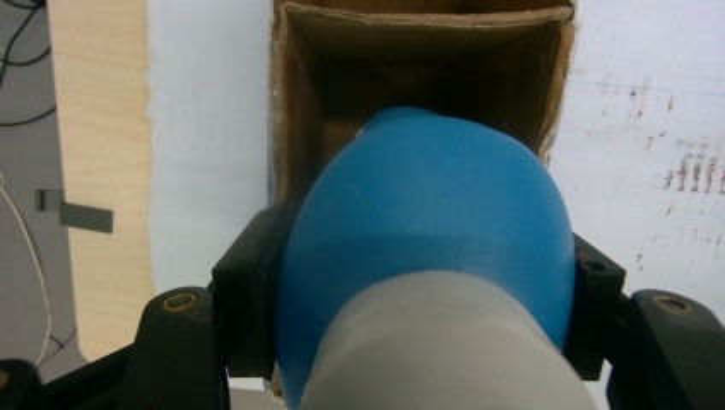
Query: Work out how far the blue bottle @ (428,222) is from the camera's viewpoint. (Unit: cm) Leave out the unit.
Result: 6.9
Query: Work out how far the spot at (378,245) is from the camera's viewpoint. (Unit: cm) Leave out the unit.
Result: 6.9
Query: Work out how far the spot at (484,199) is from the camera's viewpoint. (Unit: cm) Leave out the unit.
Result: 7.2
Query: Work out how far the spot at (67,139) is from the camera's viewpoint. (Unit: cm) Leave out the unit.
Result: 30.9
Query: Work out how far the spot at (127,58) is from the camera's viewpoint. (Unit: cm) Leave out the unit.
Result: 29.2
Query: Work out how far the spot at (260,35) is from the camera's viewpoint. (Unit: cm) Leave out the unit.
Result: 28.1
